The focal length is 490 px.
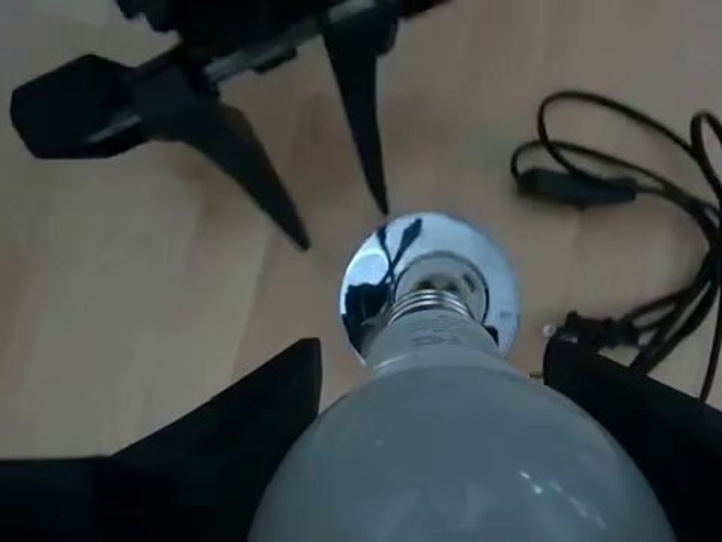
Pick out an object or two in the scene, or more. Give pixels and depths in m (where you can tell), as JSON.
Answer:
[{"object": "white lightbulb", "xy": [453, 438], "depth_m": 0.059}, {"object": "silver socket", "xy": [430, 286]}]

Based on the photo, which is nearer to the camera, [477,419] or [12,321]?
[477,419]

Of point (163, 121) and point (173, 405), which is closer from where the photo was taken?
point (163, 121)

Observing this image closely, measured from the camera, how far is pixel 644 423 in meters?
0.070

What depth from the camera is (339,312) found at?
27.1cm

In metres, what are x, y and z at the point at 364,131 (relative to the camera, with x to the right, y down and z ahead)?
(0.002, -0.054, 0.192)

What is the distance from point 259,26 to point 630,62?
22.0 cm

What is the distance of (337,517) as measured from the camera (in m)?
0.057

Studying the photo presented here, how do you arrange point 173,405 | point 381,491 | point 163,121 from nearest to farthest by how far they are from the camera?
point 381,491 < point 163,121 < point 173,405

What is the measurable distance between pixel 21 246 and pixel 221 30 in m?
0.193

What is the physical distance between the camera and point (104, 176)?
0.286m

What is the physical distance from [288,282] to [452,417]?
8.68 inches

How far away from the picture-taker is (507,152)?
0.907ft

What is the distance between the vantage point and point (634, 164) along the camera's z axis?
27.1cm

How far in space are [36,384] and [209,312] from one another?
0.327ft

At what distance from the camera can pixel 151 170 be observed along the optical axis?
0.285m

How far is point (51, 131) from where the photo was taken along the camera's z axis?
0.178 metres

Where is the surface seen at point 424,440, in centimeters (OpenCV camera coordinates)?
(0.8, 2.1, 6.0)
